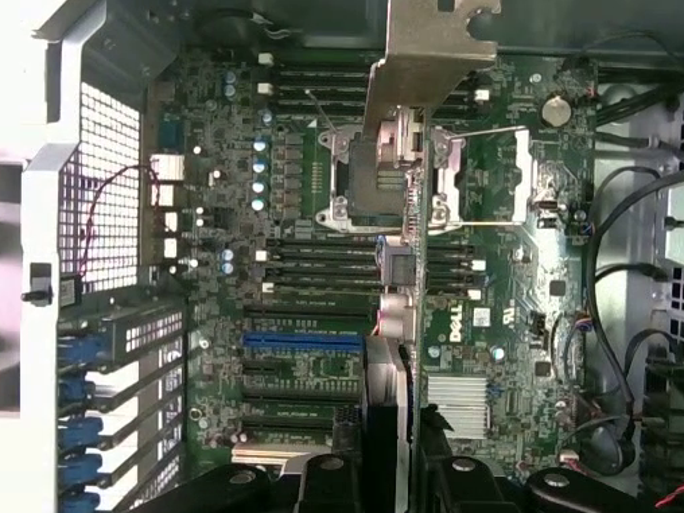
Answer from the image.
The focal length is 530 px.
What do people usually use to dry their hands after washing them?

A towel

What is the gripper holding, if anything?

It is holding a circuit card, seen edge-on, with a metal bracket at one end.

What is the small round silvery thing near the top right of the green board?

It looks like a coin cell battery.

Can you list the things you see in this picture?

I can see an open computer case with a green motherboard, memory slots, a CPU socket, expansion slots, cables, a heatsink, and a card held by a black gripper.

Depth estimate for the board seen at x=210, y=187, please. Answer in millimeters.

approximately 381mm

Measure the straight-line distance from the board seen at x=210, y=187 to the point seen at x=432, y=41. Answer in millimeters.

approximately 299mm

